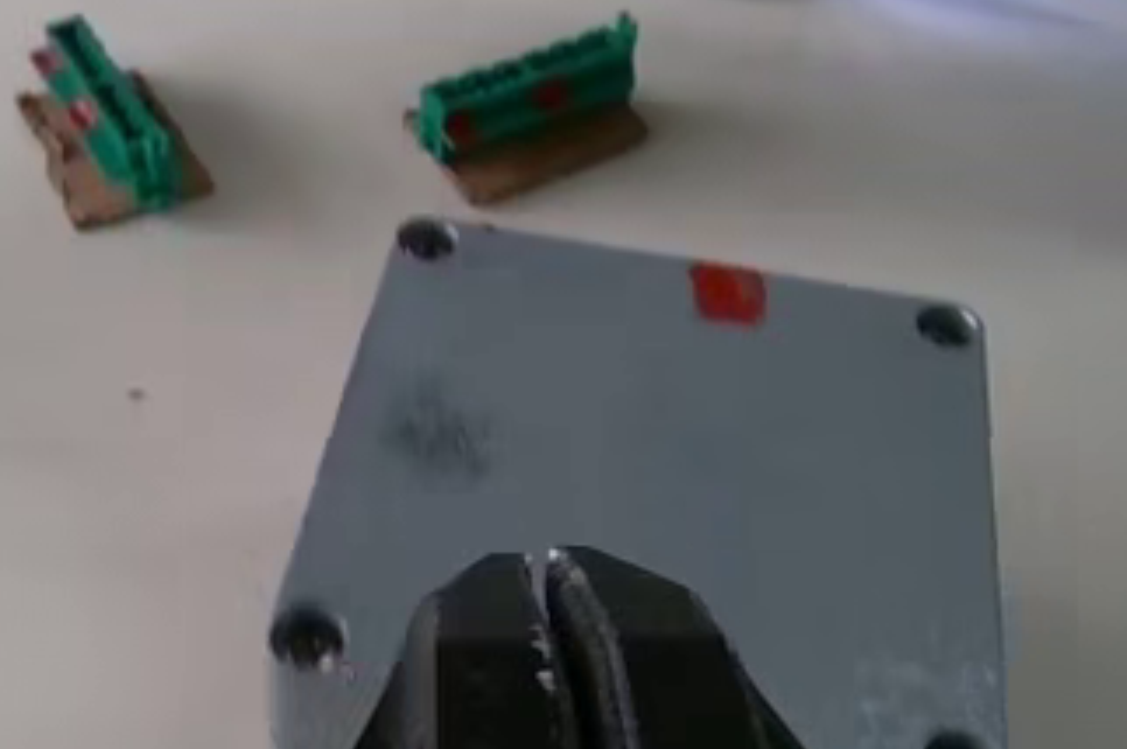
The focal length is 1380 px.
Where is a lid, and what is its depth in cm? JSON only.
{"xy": [687, 456], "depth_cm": 16.4}
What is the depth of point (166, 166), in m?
0.26
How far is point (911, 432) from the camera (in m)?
0.17
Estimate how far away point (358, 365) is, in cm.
17.1
